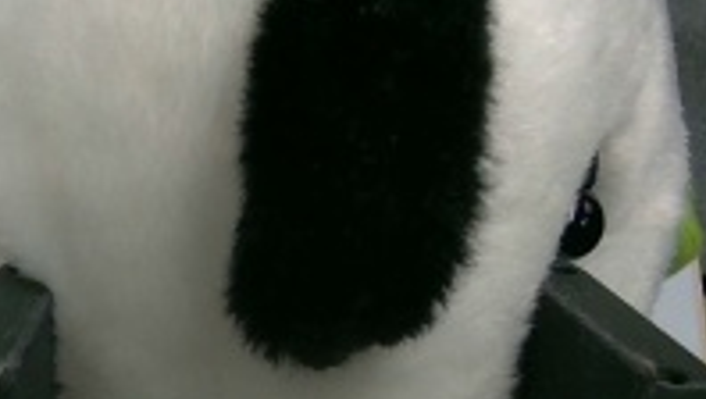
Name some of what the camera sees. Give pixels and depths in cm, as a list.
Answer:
- panda plush toy (297, 179): 7.4 cm

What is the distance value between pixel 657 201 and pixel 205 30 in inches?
2.50

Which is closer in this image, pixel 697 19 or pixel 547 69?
pixel 547 69

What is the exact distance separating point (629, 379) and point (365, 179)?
1.18 inches

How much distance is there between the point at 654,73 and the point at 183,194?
0.060 m

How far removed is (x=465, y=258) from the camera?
0.079 metres

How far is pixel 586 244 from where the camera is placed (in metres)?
0.102

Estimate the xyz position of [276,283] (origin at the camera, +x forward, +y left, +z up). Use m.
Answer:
(0.076, 0.008, -0.008)

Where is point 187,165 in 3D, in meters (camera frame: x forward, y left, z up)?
(0.075, 0.016, 0.003)

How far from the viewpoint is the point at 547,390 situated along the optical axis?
0.088 m

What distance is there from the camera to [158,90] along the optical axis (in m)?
0.074

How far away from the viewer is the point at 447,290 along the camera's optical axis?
0.080m

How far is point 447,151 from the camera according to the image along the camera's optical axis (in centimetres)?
7.5

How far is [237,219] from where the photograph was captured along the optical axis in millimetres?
76

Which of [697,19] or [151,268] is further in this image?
[697,19]

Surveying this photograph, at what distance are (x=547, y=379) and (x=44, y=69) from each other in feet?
0.206

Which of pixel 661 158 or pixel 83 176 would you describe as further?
pixel 661 158

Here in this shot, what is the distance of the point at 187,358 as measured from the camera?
0.081 metres
